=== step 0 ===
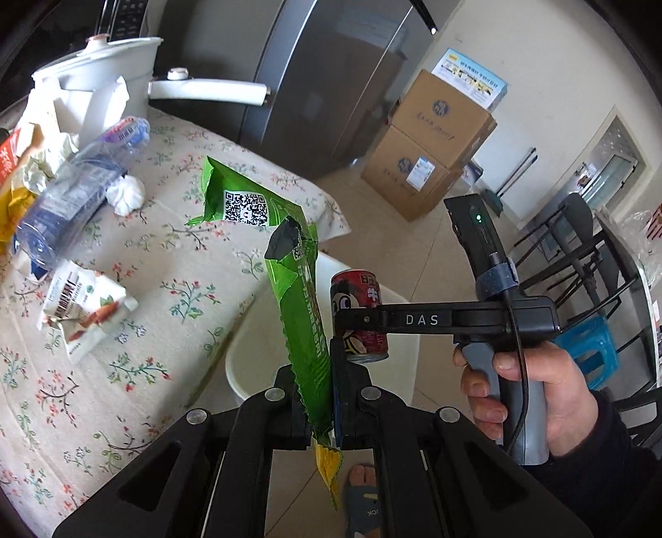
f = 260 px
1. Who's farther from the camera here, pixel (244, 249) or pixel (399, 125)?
Pixel (399, 125).
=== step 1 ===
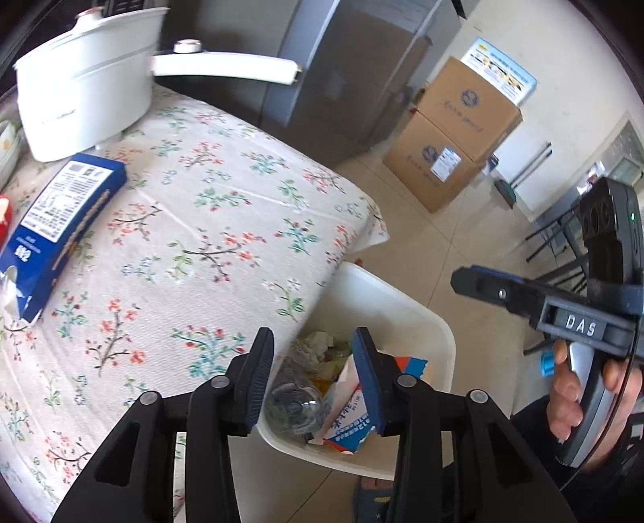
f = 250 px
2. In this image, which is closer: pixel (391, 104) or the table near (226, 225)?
The table near (226, 225).
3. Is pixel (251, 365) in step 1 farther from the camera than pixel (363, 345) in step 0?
No.
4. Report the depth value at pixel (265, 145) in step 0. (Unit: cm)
50.6 centimetres.
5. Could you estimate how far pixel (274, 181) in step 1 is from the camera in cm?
26.1 centimetres.
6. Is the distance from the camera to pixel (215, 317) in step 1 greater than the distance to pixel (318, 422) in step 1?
No.
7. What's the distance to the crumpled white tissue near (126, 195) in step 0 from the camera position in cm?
20.8 centimetres.
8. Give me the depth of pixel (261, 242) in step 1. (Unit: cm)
21.5 centimetres.
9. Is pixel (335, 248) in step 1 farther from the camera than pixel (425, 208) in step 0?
No.
